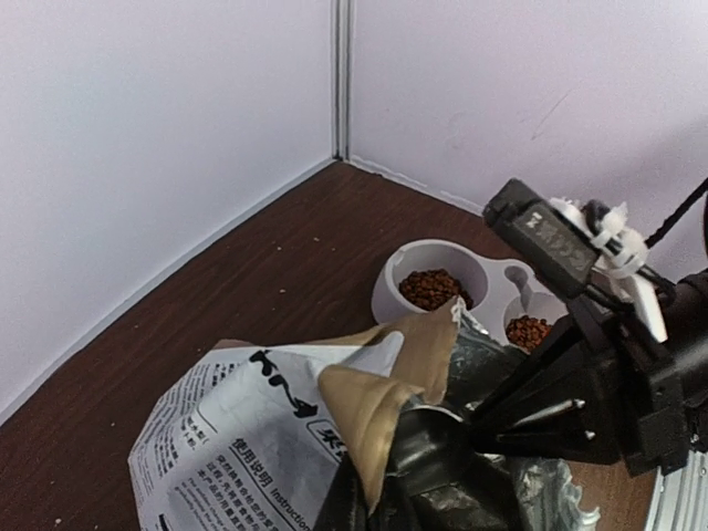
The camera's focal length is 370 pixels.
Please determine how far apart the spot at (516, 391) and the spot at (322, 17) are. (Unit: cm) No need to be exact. 67 cm
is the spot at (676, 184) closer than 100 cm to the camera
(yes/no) yes
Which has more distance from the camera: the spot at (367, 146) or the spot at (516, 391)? the spot at (367, 146)
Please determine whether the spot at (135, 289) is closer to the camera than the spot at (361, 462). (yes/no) no
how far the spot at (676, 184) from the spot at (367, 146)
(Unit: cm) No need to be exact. 60 cm
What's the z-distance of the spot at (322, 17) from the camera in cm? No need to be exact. 56 cm
